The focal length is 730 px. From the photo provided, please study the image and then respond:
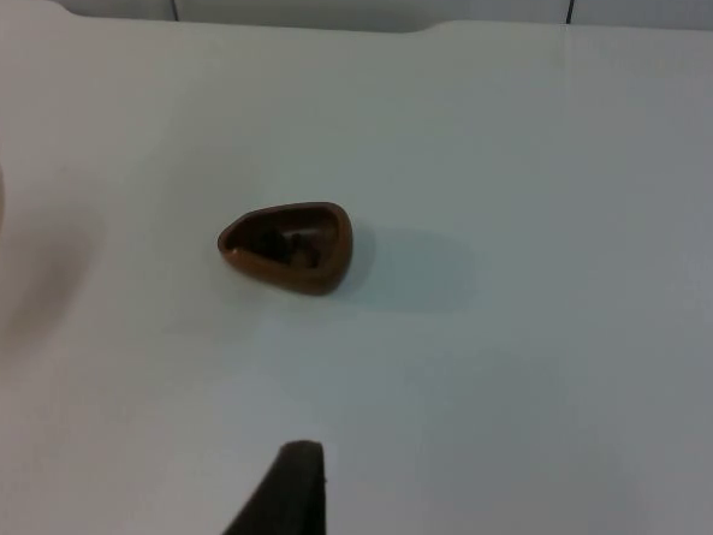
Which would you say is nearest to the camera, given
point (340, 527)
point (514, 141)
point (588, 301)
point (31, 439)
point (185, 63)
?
point (340, 527)

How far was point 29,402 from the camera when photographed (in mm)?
448

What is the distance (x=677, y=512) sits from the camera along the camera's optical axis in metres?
0.389

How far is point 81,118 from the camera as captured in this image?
0.646 m

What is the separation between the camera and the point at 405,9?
740 millimetres

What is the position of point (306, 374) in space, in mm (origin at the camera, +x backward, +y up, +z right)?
(-456, -67, -32)

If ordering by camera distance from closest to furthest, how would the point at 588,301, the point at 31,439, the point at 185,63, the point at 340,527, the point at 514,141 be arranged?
1. the point at 340,527
2. the point at 31,439
3. the point at 588,301
4. the point at 514,141
5. the point at 185,63

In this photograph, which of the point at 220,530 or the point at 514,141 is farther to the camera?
the point at 514,141

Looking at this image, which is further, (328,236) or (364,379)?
(328,236)

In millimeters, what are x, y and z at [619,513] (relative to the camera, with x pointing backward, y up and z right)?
(-389, -131, 140)

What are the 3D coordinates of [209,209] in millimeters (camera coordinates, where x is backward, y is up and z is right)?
(-563, 44, -112)

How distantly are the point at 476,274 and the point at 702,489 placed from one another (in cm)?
19.2

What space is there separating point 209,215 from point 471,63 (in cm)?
29.6

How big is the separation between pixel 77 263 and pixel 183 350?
0.387ft

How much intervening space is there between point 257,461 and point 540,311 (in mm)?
208

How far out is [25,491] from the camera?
1.338ft

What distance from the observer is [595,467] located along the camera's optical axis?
16.04 inches

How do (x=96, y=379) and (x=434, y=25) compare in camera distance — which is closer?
(x=96, y=379)

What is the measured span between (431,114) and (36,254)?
1.101ft

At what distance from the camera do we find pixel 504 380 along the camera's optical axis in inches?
17.66

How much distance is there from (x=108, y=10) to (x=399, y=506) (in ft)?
2.073

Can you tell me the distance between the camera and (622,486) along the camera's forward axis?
40.0 centimetres

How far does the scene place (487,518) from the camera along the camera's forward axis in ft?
1.275
